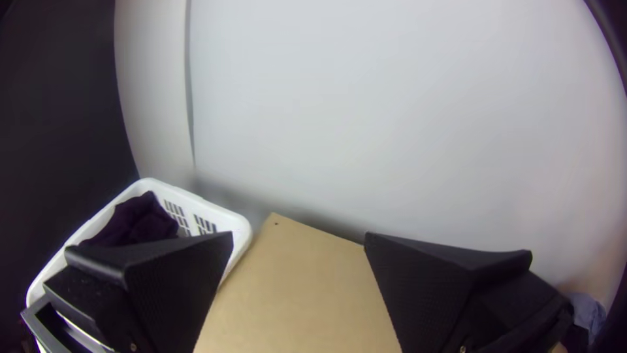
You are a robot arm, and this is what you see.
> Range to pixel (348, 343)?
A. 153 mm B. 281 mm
B.
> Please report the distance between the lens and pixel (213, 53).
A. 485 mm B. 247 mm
A.
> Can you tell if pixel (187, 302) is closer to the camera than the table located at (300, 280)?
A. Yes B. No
A.
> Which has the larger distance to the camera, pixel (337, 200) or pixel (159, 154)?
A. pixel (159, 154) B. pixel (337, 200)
A.
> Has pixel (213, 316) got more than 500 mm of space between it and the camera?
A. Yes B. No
B.
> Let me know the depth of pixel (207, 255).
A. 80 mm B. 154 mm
A.
